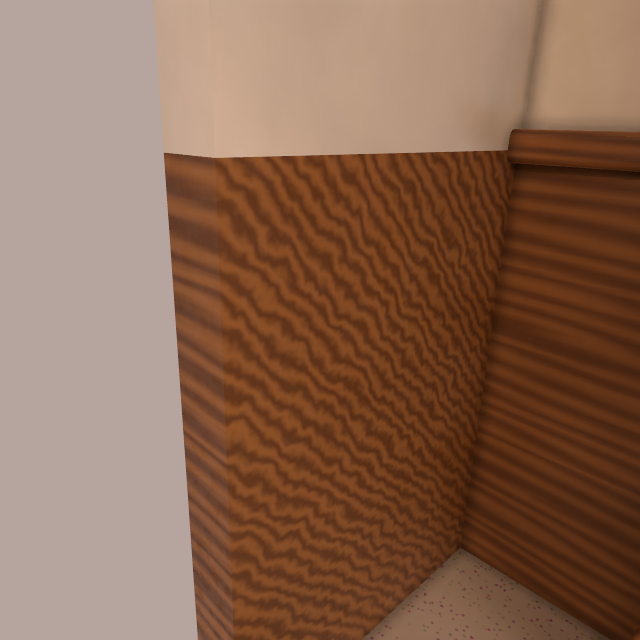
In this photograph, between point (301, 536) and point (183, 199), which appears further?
point (301, 536)

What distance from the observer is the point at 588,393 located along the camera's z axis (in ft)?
4.463

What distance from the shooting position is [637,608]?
1.394 m

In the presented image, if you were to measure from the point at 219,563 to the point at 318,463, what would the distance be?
0.872 ft

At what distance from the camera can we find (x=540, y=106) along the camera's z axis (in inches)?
51.50

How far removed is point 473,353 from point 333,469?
0.557 meters

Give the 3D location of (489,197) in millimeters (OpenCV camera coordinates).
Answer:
(413, -299, 1316)

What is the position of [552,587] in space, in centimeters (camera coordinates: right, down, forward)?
(67.3, 77.4, 156.1)

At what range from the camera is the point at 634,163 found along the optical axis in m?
1.133

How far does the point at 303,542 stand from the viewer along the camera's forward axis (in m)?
1.141

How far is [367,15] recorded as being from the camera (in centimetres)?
88.3

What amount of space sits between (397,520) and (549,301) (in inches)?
27.18

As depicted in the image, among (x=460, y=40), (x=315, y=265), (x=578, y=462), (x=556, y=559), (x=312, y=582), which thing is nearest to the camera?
(x=315, y=265)

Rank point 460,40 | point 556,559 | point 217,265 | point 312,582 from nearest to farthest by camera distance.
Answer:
point 217,265, point 460,40, point 312,582, point 556,559

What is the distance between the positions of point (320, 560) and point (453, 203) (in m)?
0.852

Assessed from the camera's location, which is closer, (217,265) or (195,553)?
(217,265)

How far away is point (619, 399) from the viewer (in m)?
1.310

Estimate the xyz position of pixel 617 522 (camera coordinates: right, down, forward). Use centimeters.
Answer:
(76.1, 51.8, 138.1)

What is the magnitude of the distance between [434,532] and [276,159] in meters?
1.237

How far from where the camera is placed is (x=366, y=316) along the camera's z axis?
109.2 centimetres

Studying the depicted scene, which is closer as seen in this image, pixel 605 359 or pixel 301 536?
pixel 301 536

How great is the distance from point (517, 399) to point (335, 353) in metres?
0.709

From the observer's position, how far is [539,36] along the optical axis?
1.275 m
